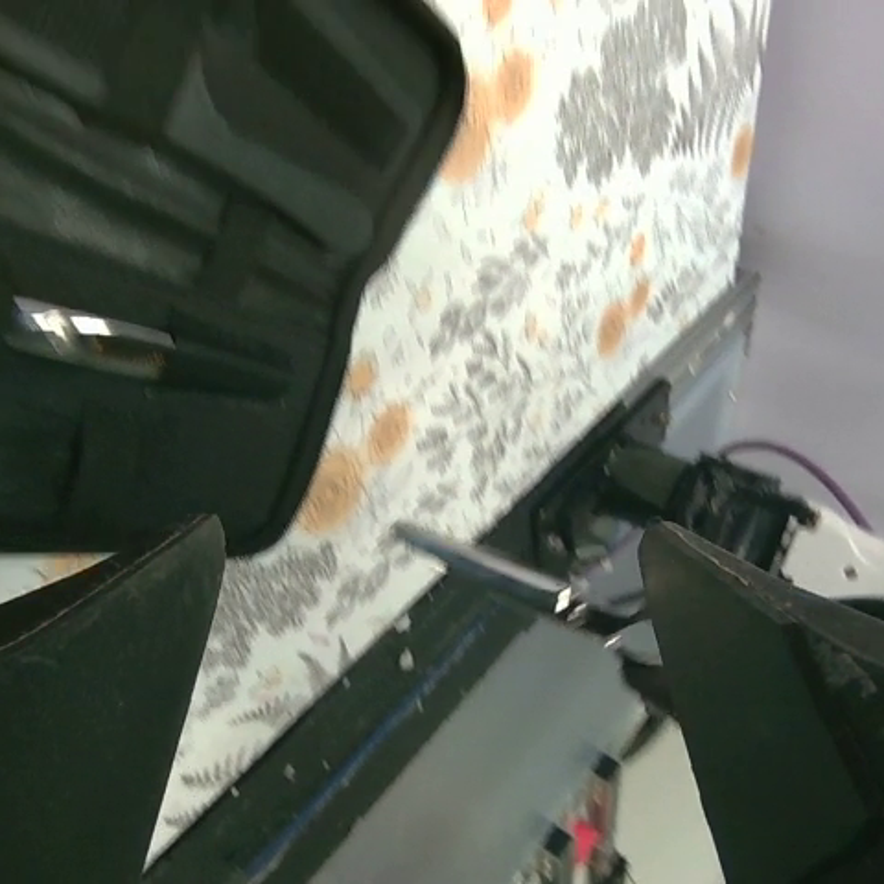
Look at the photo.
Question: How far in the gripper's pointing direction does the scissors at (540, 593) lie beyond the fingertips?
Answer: Around 22 mm forward.

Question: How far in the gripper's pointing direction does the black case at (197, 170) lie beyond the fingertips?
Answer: Around 121 mm forward.

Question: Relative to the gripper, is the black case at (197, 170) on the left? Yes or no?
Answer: Yes.

